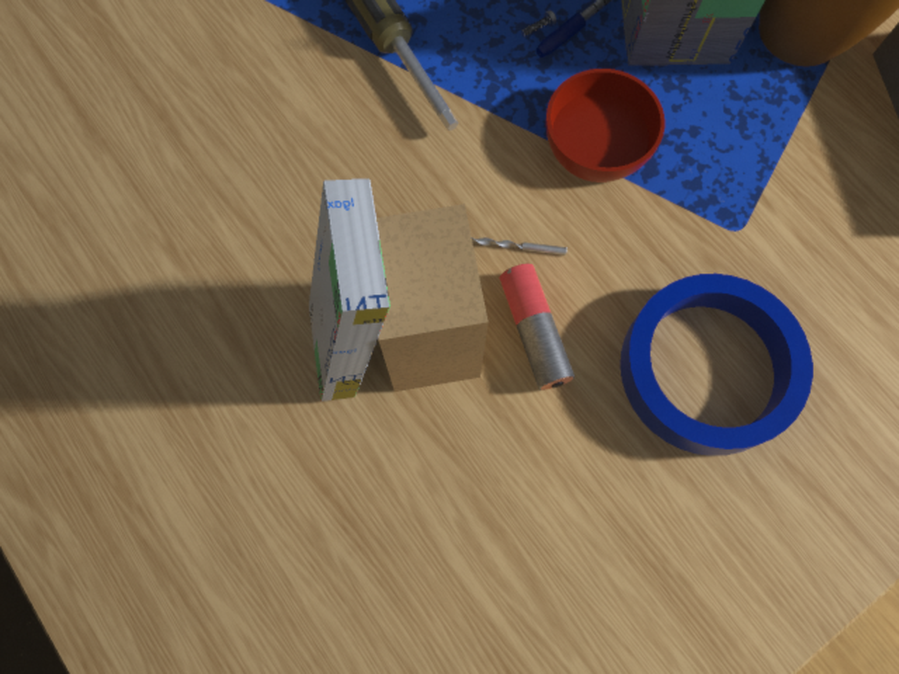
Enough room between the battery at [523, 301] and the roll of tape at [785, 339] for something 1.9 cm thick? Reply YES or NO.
YES
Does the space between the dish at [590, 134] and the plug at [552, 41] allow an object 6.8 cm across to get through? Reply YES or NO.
NO
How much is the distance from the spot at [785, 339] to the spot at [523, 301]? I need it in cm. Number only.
14.4
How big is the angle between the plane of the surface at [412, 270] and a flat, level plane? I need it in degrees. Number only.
0
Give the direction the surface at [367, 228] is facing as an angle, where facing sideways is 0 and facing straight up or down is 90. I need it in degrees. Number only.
77
